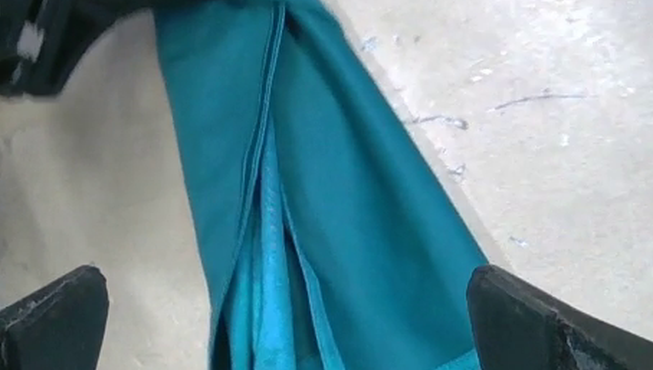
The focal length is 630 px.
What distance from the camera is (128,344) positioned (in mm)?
286

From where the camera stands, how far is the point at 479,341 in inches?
5.80

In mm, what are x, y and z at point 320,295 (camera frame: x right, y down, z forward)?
(-3, 47, 260)

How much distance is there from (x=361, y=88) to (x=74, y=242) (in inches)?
6.34

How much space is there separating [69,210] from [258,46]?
127 mm

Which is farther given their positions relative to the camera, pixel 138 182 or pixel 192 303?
pixel 138 182

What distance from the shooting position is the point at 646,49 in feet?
0.837

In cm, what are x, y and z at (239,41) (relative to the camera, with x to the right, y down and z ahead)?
(-4.1, -6.6, 29.1)

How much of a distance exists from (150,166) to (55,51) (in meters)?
0.091

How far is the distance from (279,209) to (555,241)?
0.369ft

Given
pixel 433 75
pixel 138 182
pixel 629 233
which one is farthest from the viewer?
pixel 138 182

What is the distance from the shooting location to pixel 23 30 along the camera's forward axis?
0.668ft

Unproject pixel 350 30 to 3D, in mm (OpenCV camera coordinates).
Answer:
(10, -70, 290)

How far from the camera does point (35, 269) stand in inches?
12.09

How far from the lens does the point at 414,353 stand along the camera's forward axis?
248mm

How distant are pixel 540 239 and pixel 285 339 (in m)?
0.109

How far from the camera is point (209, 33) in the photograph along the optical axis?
0.298m

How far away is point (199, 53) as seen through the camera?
299 mm

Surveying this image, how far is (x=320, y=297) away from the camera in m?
0.260

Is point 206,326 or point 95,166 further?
point 95,166

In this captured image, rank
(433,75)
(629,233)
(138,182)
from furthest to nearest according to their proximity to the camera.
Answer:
1. (138,182)
2. (433,75)
3. (629,233)

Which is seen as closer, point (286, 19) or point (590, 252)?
point (590, 252)

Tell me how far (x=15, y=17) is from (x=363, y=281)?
16.1 cm
